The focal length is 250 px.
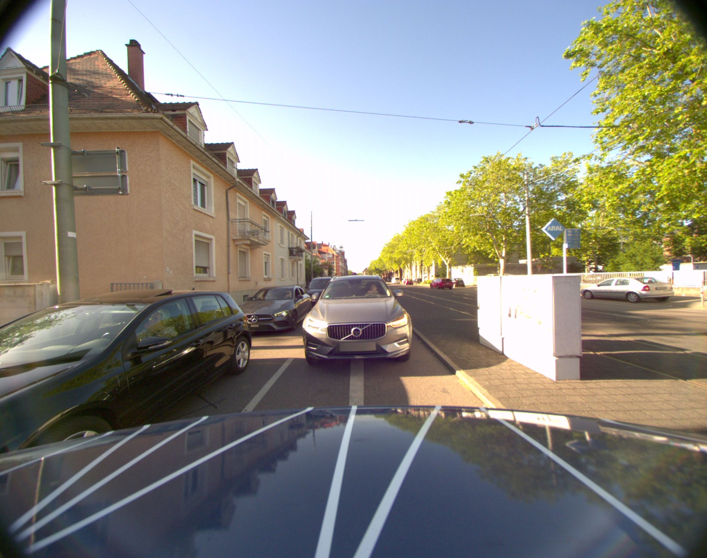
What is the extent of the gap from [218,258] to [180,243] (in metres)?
2.74

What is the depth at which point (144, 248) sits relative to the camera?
9.21m

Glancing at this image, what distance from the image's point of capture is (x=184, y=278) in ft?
34.4

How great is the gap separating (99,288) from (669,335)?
17455 mm

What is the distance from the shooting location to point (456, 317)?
9.59 meters

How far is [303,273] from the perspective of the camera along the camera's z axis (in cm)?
3318

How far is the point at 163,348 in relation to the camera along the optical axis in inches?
109

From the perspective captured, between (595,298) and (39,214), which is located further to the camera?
(595,298)

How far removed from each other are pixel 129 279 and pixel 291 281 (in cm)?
1815

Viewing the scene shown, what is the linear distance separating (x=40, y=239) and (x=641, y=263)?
3770 centimetres

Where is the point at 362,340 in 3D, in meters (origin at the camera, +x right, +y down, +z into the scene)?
(0.11, 0.88, 3.74)

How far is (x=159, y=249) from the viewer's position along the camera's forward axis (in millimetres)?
9228

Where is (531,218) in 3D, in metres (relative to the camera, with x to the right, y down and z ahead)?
(19.03, -6.80, 26.79)

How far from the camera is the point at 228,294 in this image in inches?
546

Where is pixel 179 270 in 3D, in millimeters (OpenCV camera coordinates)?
(-7210, -442, 10189)

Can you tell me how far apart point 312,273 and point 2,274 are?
29739 mm

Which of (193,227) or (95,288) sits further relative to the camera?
(193,227)

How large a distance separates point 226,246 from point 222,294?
8.80 ft

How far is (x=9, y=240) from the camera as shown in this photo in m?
9.26

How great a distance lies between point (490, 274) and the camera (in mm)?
38190

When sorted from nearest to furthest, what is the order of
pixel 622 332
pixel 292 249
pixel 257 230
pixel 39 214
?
pixel 622 332, pixel 39 214, pixel 257 230, pixel 292 249

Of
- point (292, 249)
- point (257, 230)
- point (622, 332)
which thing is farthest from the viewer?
point (292, 249)

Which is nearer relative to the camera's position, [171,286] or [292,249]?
[171,286]
